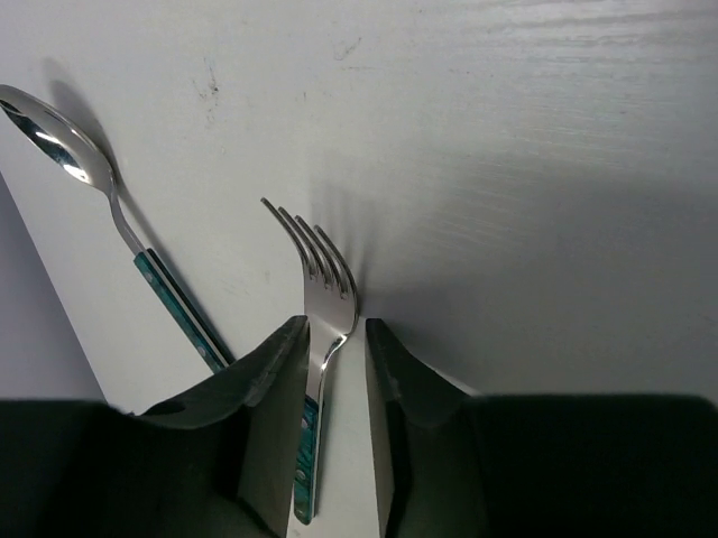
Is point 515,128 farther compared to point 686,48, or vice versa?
point 515,128

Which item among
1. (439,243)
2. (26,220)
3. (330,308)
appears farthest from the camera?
(26,220)

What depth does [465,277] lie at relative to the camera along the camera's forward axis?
0.390 feet

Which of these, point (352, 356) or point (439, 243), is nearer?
point (439, 243)

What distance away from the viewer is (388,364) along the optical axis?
0.099m

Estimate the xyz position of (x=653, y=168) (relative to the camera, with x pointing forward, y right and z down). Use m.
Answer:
(0.082, 0.056, -0.020)

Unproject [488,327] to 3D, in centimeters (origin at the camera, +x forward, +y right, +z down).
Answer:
(12.1, 3.7, 1.4)

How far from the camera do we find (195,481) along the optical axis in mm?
53

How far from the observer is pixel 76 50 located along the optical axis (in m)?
0.191

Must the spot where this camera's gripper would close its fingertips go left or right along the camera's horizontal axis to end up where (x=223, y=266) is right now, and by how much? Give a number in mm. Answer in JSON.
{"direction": "left", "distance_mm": 52}

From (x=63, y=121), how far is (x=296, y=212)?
5.44 inches

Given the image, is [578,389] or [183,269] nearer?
[578,389]

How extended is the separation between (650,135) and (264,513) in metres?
0.099

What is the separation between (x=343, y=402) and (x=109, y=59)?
17.2 cm

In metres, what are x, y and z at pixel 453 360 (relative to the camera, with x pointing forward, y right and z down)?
(0.135, 0.030, 0.026)

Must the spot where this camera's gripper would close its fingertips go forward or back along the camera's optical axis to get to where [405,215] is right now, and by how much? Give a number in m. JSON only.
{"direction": "back", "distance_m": 0.027}

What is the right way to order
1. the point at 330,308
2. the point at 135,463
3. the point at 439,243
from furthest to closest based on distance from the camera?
the point at 330,308, the point at 439,243, the point at 135,463

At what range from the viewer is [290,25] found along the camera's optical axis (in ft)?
0.385

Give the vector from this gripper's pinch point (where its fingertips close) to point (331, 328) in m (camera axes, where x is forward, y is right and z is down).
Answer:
(0.016, -0.003, 0.003)

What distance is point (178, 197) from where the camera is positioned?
192 millimetres

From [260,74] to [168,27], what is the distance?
0.045 metres

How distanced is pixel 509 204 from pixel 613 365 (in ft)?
0.151

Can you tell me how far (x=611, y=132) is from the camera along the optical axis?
0.272ft

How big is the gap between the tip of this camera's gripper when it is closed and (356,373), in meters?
0.029

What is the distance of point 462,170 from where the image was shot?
105 millimetres

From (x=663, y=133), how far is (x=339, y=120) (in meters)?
0.076

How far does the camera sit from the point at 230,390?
0.273ft
